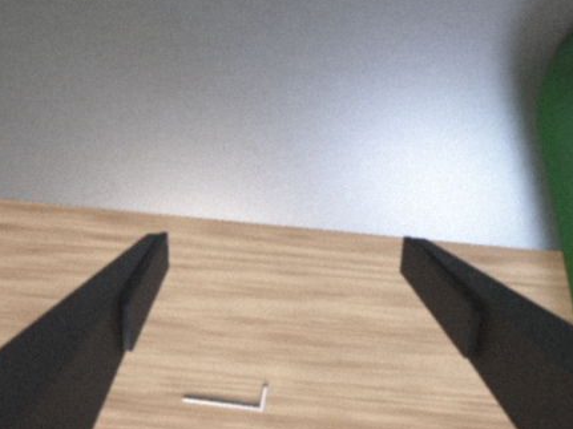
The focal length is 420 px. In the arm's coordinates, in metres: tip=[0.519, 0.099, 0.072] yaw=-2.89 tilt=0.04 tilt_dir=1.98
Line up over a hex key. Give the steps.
Hex key: at (231, 403)
Where the gripper would land: (269, 162)
Offset right in the picture ≈ -0.021 m
Offset up in the picture ≈ -0.162 m
Picture right, in the arm's axes = (cos(yaw), sin(yaw)) = (cos(-2.89), sin(-2.89)) = (-0.969, -0.249)
Picture up, in the arm's axes = (-sin(yaw), cos(yaw)) = (0.249, -0.969)
Move = offset right × picture right + offset up × picture up = -0.021 × (-0.969, -0.249) + (-0.162) × (0.249, -0.969) = (-0.020, 0.162) m
Goal = tip + move = (0.519, 0.099) + (-0.020, 0.162) = (0.499, 0.261) m
Distance to move = √((-0.020)² + 0.162²) = 0.163 m
Lined up before the move (within 0.02 m)? 0.163 ≥ 0.02, so no
